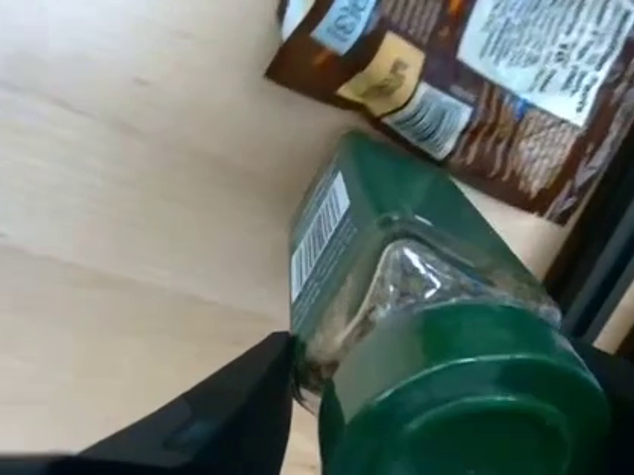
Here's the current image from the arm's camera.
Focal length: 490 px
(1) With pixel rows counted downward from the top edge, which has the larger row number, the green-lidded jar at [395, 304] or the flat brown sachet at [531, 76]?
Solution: the green-lidded jar
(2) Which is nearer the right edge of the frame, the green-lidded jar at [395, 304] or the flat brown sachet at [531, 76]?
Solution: the flat brown sachet
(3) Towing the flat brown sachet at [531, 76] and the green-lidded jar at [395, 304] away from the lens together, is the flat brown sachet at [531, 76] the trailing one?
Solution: no
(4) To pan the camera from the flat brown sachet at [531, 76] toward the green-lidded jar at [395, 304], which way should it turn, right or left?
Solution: left
